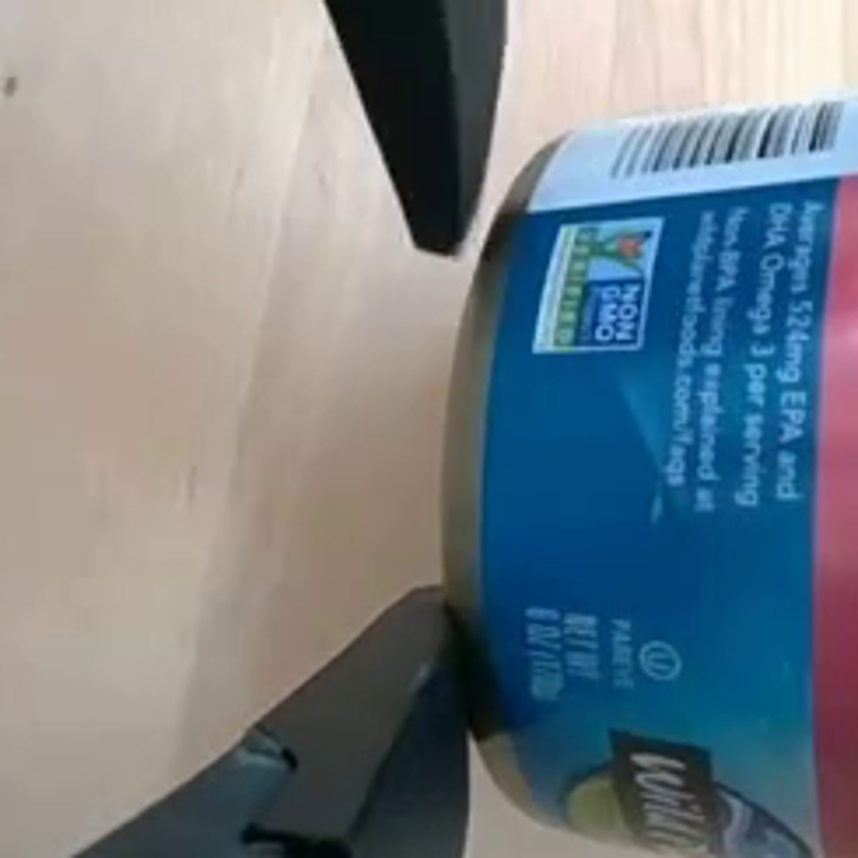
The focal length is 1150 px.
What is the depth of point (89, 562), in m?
0.133
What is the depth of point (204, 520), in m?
0.140
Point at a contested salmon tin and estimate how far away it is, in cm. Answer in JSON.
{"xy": [716, 488], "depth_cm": 8.5}
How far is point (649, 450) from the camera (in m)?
0.087
